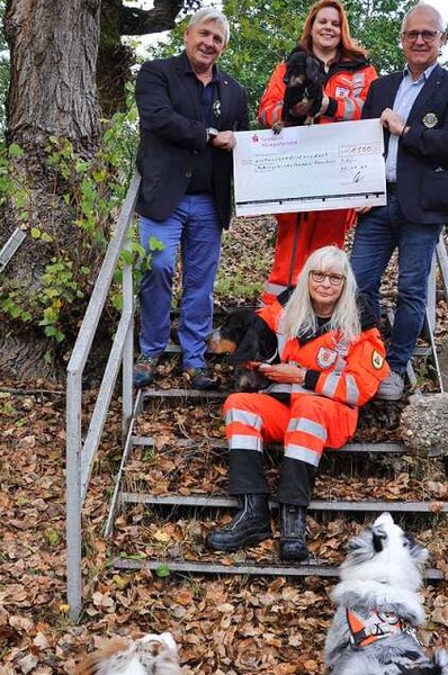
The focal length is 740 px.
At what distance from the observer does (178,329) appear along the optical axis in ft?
19.0

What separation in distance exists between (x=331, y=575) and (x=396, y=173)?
2655 mm

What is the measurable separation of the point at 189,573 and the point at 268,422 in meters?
1.00

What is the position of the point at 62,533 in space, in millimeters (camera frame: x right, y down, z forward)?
(-1019, 1241, 4656)

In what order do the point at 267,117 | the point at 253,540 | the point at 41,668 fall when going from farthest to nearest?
the point at 267,117, the point at 253,540, the point at 41,668

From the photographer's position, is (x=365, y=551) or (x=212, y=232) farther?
(x=212, y=232)

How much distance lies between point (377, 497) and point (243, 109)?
9.60ft

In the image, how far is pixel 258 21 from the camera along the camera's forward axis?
6764 millimetres

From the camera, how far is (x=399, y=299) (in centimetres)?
511

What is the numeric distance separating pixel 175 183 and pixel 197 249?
50 cm

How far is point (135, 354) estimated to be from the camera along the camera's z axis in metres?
5.74

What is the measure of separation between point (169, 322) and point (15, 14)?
295 cm

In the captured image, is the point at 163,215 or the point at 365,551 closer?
the point at 365,551

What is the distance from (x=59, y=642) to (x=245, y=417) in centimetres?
160

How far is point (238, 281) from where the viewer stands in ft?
26.7

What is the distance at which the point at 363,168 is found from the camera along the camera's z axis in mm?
5045

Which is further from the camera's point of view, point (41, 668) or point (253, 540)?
point (253, 540)

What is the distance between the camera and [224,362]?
5.60 meters

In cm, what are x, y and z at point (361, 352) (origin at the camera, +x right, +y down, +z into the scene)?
(85, 9, 452)

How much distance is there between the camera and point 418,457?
473cm

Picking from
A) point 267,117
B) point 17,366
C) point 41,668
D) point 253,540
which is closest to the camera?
point 41,668

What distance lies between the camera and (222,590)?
13.7ft

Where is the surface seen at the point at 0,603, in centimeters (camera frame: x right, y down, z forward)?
(-123, 146, 404)
